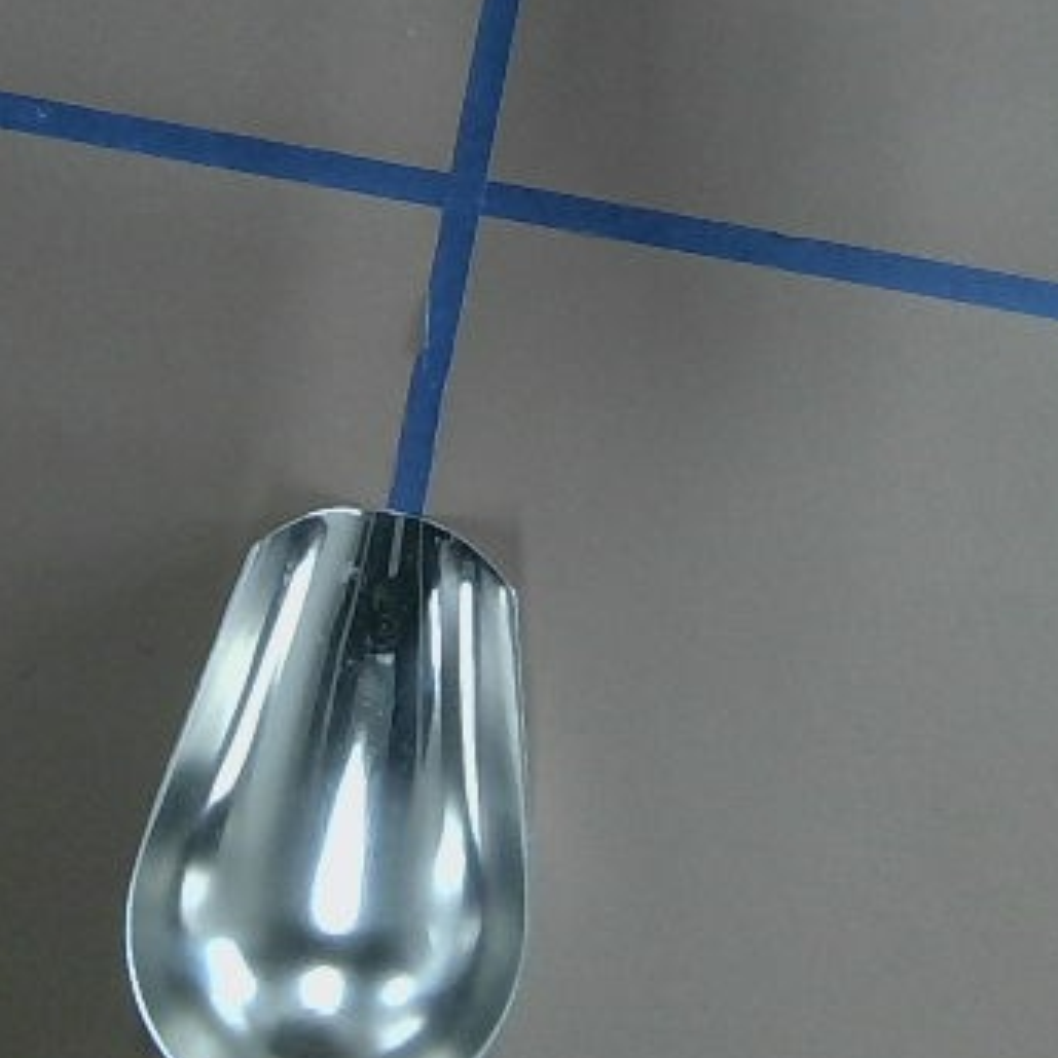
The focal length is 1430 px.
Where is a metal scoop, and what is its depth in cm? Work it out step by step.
Location: (328, 874)
Edge pixels: (155, 806), (522, 806)
Apparent size = 522 - 155 = 367 px
Actual size ~ 9.3 cm
Distance from the camera = focal length * actual size / apparent size = 1430 * 9.3 / 367 = 36.2 cm
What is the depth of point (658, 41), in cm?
39.4
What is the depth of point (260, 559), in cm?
37.6
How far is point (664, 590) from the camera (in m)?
0.388
